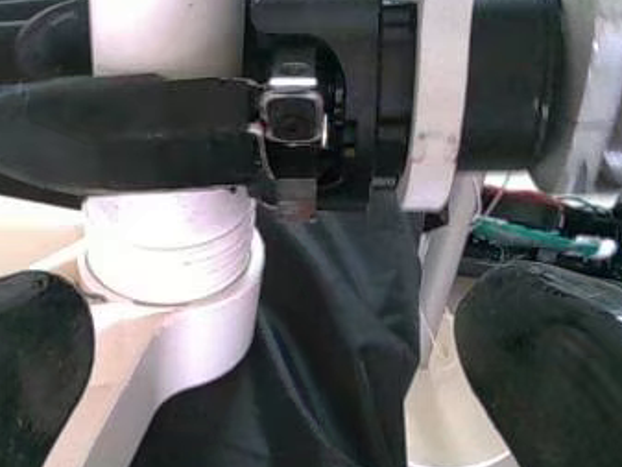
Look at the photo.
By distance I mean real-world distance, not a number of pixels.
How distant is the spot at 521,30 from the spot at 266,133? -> 57 mm
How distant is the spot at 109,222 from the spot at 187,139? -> 65 mm
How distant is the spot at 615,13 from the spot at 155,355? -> 157 mm
